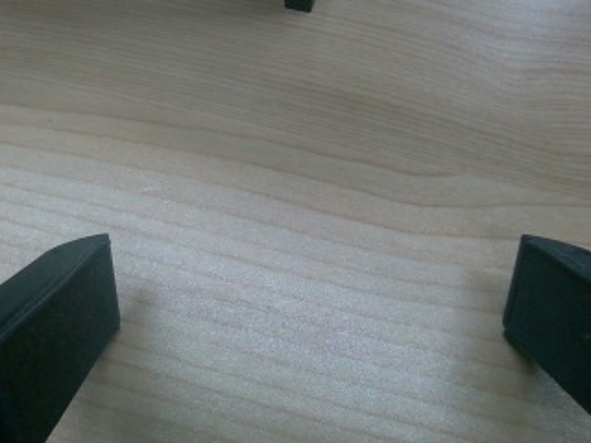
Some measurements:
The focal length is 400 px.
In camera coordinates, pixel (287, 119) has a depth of 4.7in.
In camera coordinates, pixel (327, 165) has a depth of 4.4in.
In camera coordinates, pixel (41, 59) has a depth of 5.0in.
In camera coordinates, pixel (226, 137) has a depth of 4.6in.
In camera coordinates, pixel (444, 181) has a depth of 4.4in.
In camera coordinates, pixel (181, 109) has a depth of 4.7in.
